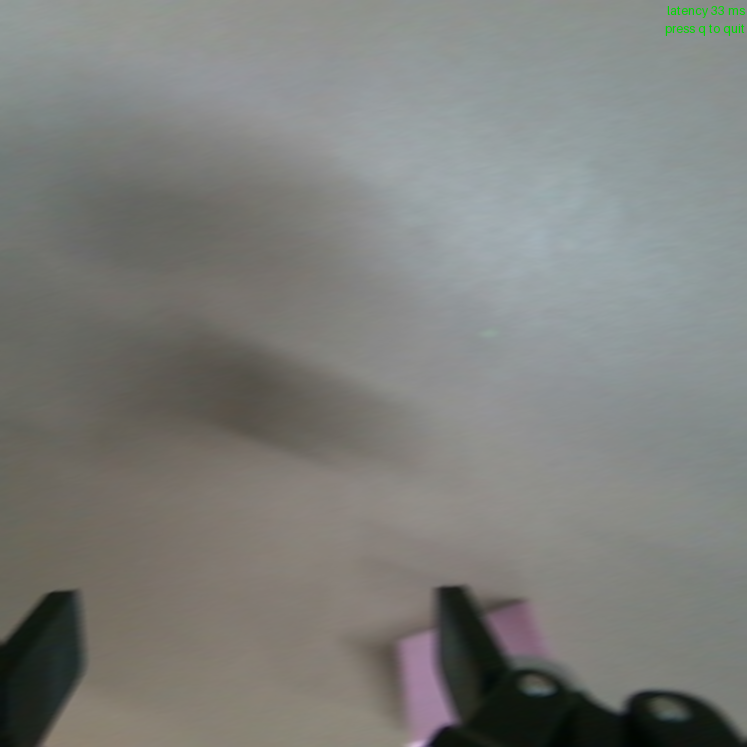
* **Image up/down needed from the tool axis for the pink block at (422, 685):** down
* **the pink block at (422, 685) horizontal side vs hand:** right
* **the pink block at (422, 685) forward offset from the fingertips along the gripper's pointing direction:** 8.4 cm
